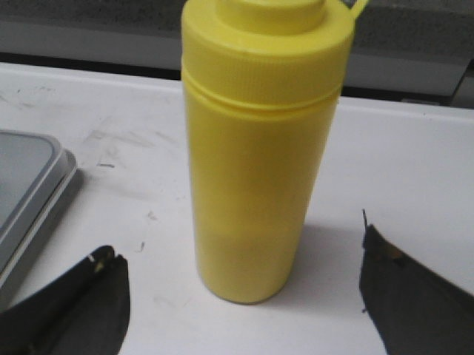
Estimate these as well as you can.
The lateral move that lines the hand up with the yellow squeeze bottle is 6 mm right.
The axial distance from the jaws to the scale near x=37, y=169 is 132 mm.
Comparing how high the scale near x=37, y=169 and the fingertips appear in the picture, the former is higher.
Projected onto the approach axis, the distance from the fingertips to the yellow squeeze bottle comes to 23 mm.
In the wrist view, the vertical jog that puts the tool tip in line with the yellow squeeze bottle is 62 mm up.
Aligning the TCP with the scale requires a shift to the left.
